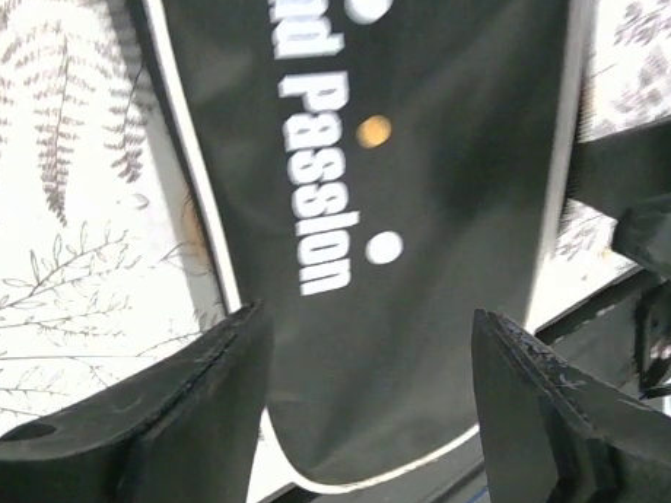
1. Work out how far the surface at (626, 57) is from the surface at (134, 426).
0.328 m
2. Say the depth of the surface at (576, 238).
0.333 m
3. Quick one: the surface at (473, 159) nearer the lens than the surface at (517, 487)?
No
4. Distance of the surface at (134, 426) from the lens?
0.081 m
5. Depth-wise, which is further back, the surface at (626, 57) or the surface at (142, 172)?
The surface at (626, 57)
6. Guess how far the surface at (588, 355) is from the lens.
0.364 m
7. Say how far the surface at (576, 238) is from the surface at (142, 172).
0.236 m
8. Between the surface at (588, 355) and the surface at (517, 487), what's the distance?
0.285 m
